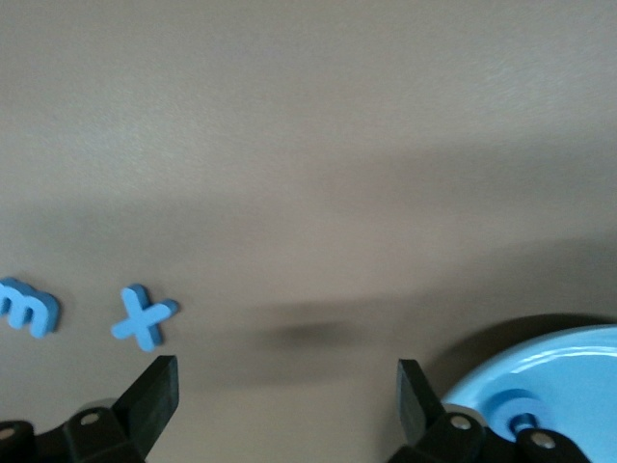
Q: Say the depth of the blue plate seen at 569,363. Answer in centimeters. Tell me briefly.
A: Around 19.4 cm.
Q: How far does point 379,243 lie from the point of view of this shot (centimeters)? Tell me briefly.
A: Maybe 19.5 cm.
Q: Given 10 cm, is point 189,24 nearer the camera than that?
A: No.
Q: Could you work out the distance between the blue plate seen at 569,363 and point 117,387 (centimeters)? Tell me briefly.
A: About 25.6 cm apart.
